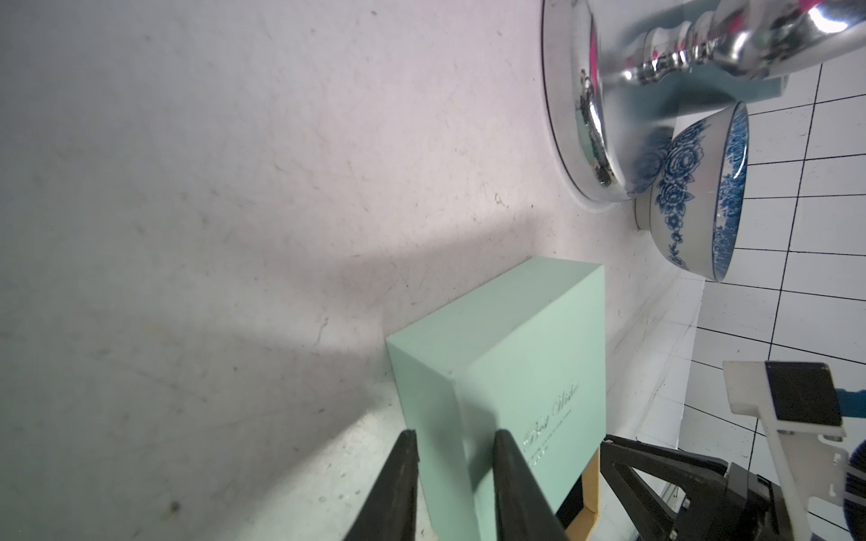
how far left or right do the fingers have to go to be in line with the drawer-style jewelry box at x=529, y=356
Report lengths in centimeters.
3.0 centimetres right
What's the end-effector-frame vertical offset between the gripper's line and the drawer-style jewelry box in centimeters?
1.9 centimetres up
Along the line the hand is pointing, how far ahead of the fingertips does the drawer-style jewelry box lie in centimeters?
1.4 centimetres
